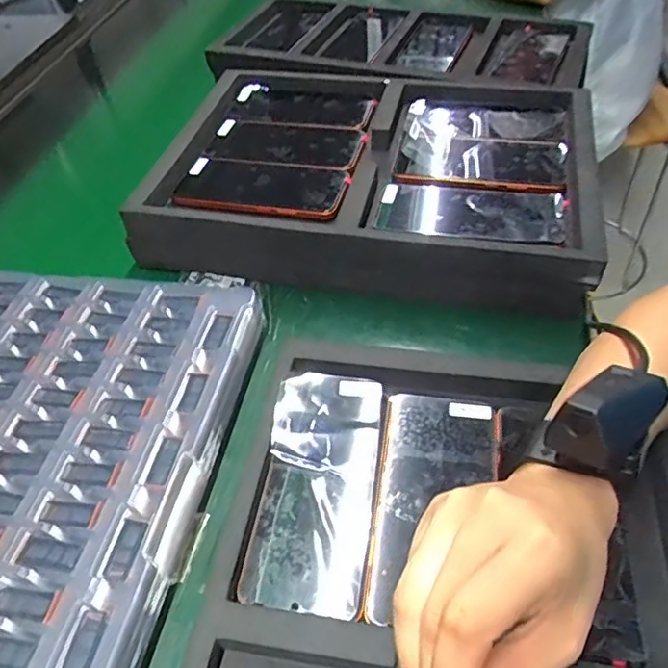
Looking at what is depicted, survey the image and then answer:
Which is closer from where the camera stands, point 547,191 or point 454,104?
point 547,191

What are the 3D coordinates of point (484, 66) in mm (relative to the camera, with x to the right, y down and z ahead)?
(191, -338, 741)

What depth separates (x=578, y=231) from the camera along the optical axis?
0.507 meters

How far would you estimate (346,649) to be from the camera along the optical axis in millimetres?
321

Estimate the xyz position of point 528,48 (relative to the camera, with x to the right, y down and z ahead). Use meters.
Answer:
(0.262, -0.383, 0.786)

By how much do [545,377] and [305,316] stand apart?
0.218 meters

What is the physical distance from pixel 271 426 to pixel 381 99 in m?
0.465

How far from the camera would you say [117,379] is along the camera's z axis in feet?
1.462

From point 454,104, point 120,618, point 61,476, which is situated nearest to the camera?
point 120,618

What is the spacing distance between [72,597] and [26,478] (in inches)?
3.85

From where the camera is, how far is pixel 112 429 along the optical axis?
0.417 meters

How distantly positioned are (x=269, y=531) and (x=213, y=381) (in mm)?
119

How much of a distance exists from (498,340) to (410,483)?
177 millimetres

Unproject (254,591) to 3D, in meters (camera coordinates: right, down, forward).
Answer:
(-0.048, 0.157, 0.356)

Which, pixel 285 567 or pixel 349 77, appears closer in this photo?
pixel 285 567

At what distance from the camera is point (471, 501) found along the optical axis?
9.65 inches

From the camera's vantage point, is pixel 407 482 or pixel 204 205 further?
pixel 204 205

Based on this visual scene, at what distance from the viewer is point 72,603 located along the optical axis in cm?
33.4

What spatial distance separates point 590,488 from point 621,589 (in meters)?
0.109

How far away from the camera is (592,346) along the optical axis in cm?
40.9

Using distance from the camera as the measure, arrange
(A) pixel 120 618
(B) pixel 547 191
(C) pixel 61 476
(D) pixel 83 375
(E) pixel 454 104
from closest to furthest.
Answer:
(A) pixel 120 618
(C) pixel 61 476
(D) pixel 83 375
(B) pixel 547 191
(E) pixel 454 104

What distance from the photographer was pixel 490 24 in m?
0.809

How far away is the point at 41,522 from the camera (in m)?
0.372
